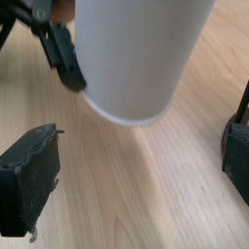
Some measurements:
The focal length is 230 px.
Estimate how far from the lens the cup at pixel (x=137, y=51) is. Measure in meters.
0.104
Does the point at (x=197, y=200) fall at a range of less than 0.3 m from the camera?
Yes.
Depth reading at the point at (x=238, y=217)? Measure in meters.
0.184
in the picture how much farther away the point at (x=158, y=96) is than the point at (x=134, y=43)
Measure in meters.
0.027
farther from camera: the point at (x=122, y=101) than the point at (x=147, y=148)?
No.
